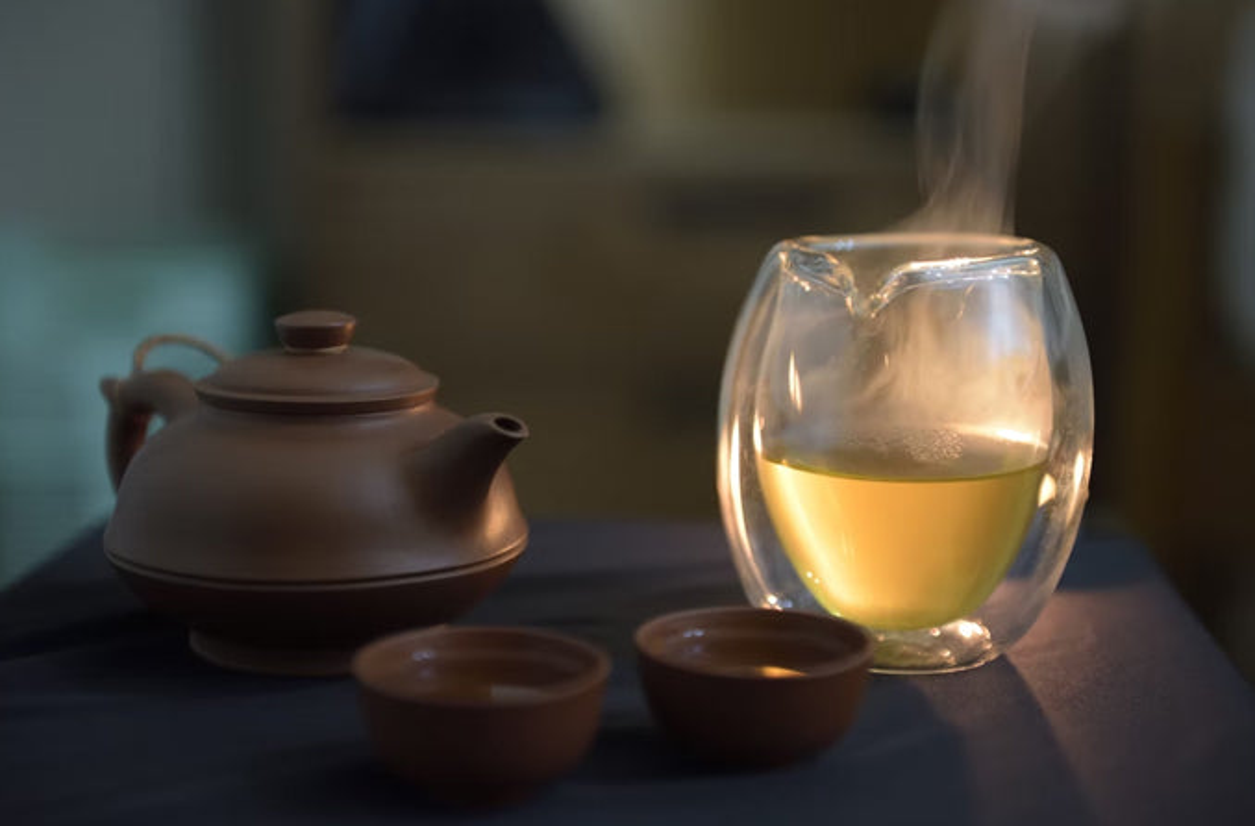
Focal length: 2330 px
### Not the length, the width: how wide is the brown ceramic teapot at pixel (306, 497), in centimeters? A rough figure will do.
Maybe 10 cm.

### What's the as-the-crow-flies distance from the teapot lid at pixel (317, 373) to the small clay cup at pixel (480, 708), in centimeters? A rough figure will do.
Approximately 13 cm.

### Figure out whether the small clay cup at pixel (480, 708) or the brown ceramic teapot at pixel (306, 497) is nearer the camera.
That would be the small clay cup.

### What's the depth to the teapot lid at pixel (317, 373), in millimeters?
The depth is 601 mm.

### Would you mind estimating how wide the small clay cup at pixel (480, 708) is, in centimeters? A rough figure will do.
Looks like 5 cm.

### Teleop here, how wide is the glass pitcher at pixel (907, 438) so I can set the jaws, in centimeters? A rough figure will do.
10 cm

